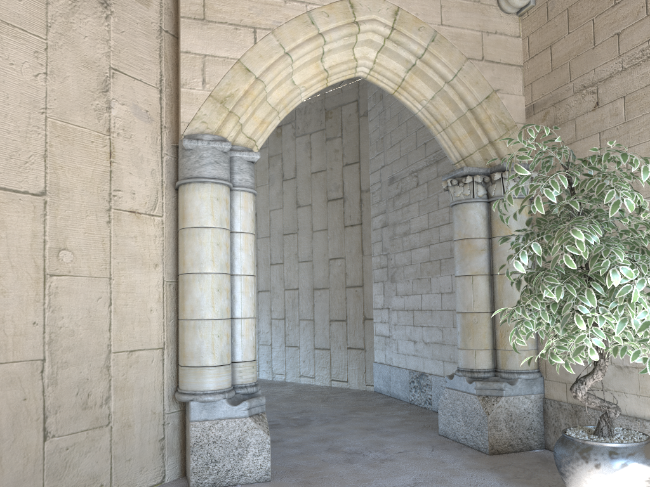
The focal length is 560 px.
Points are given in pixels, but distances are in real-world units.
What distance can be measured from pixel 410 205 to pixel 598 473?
322cm

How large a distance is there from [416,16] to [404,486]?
8.70ft

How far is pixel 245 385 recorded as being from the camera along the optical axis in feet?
9.81

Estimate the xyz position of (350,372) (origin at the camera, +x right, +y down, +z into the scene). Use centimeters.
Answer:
(28, 111, 605)

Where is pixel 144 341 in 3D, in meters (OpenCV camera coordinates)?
(-0.89, 0.36, 2.78)

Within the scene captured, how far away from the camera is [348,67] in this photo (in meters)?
3.38

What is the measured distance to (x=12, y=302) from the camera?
221cm

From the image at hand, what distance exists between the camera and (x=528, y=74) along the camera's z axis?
11.6ft

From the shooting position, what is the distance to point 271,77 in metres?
3.06

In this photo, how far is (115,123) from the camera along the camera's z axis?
2.69 metres

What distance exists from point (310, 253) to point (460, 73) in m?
3.42

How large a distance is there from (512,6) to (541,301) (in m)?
2.22

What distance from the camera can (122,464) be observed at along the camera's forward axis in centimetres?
263

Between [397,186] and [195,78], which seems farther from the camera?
[397,186]

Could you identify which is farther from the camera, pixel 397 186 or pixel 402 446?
pixel 397 186

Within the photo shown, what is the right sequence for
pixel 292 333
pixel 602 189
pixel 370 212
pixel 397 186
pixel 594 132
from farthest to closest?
pixel 292 333 → pixel 370 212 → pixel 397 186 → pixel 594 132 → pixel 602 189

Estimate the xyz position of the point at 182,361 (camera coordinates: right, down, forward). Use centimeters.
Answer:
(-71, 46, 282)

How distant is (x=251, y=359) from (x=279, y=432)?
1134 mm

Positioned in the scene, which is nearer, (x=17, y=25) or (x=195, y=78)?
(x=17, y=25)

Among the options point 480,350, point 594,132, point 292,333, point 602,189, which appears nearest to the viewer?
point 602,189

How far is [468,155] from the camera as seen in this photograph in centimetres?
359

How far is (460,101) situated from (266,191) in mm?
3941

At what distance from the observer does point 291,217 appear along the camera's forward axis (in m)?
6.78
